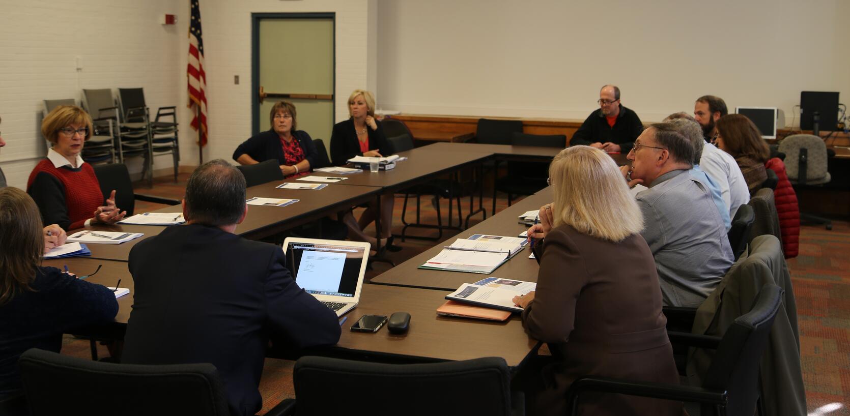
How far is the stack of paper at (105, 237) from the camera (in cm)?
331.1
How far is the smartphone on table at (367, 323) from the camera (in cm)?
224.6
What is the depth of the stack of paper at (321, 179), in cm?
514.5
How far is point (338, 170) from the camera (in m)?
5.57
